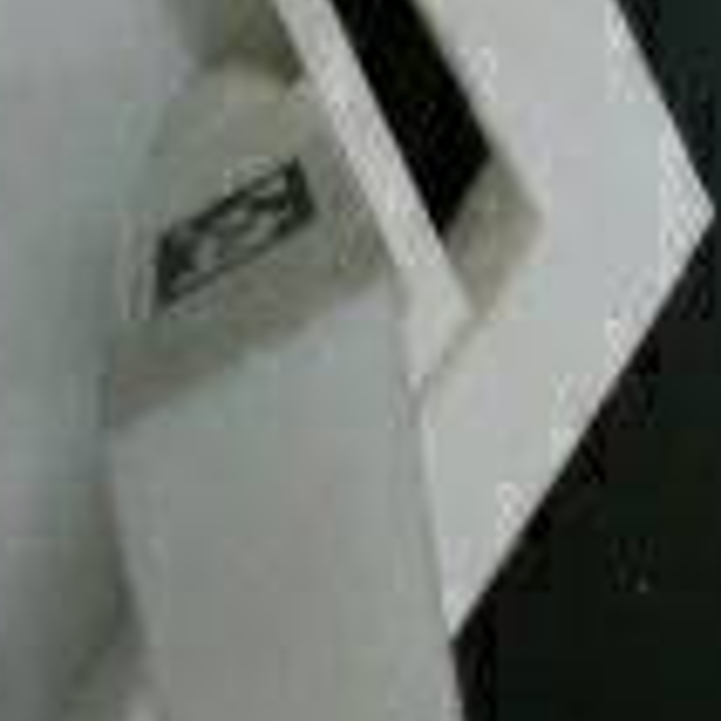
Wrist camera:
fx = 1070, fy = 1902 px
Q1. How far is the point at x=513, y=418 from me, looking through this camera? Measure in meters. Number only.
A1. 0.180

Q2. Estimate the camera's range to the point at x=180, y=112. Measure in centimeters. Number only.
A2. 18.6

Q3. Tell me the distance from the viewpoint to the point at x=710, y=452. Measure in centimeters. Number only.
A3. 22.1

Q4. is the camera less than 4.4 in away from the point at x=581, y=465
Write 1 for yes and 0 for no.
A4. 0

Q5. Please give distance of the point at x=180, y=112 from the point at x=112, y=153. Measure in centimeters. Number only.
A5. 1.4

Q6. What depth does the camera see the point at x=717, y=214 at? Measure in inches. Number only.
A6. 8.4

